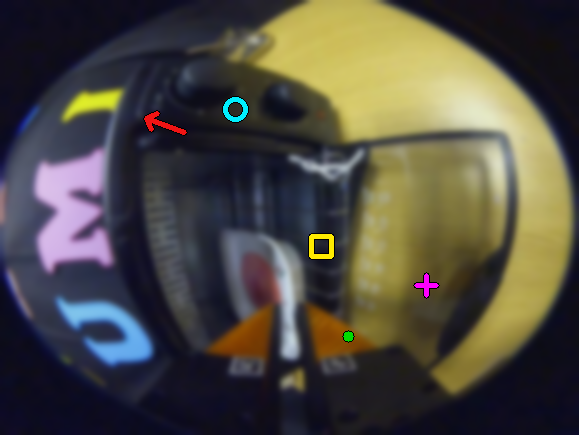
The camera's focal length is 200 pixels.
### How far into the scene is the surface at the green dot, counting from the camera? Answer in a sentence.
In camera coordinates, the surface at the green dot has a depth of 0.085 m.

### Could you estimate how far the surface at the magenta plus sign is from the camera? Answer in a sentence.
The distance from the camera to the surface at the magenta plus sign is 0.138 m.

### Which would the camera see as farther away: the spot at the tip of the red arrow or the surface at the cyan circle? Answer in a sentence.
When the spot at the tip of the red arrow and the surface at the cyan circle are compared by camera distance, the farther is the surface at the cyan circle.

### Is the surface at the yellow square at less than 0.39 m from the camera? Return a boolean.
true

